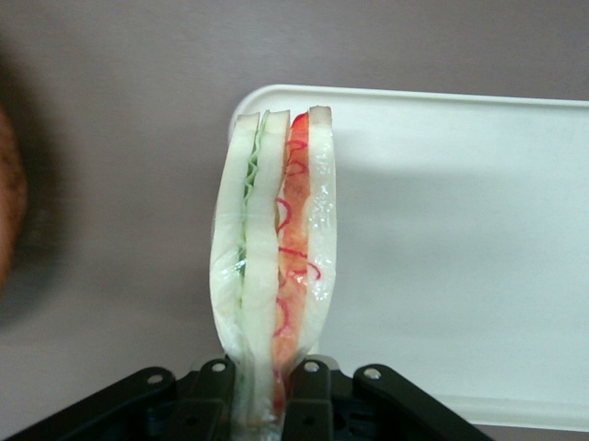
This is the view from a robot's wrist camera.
[INFO] range to the point at (542, 118): 23.9 cm
[INFO] range to the point at (133, 143): 25.6 cm
[INFO] range to the point at (118, 75): 24.3 cm
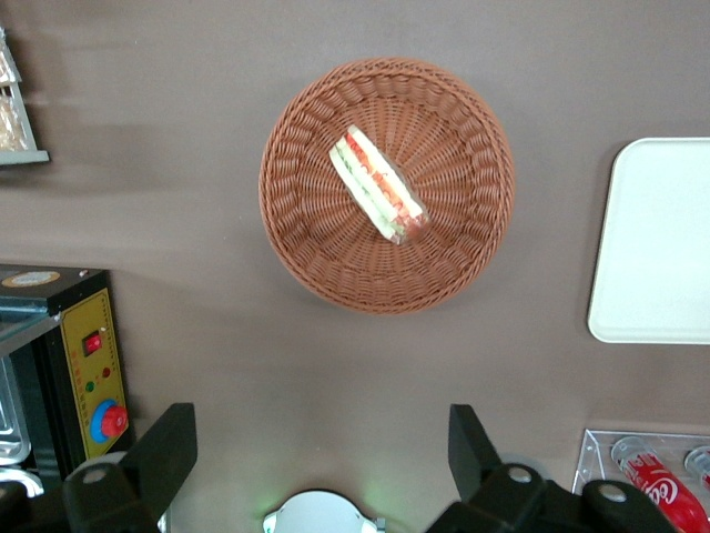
[INFO] range to the point at (384, 111): 50.7 cm
[INFO] range to the point at (645, 424): 62.4 cm
[INFO] range to the point at (263, 355): 62.9 cm
